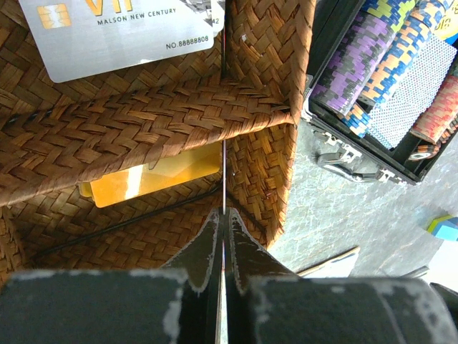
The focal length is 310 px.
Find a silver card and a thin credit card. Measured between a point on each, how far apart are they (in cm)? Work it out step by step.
Silver card: at (120, 36), depth ≈ 14.5 cm
Thin credit card: at (167, 172), depth ≈ 19.9 cm
Gap in the image plane ≈ 6.5 cm
Depth gap = 19.9 - 14.5 = 5.4 cm
Straight-line distance = √(gap in the image plane² + depth gap²) = √(6.5² + 5.4²) = 8.5 cm
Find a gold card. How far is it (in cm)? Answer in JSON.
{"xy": [149, 175], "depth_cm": 19.3}
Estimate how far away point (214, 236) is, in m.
0.103
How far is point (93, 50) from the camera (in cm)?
14.2
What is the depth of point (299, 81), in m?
0.151
